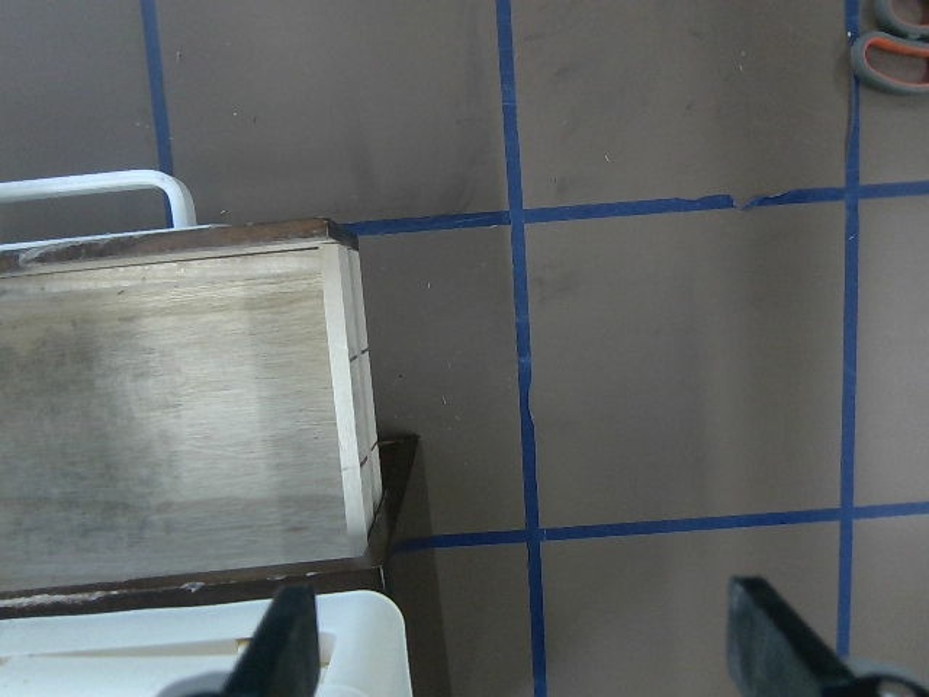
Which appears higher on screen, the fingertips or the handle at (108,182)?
In the photo, the handle at (108,182) appears higher than the fingertips.
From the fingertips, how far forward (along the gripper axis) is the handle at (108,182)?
The handle at (108,182): 18 centimeters.
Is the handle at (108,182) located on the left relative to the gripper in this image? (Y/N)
Y.
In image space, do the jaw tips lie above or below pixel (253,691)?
The jaw tips appear above pixel (253,691) in the picture.
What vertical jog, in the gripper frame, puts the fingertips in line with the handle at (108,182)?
Shift 12 centimeters up.
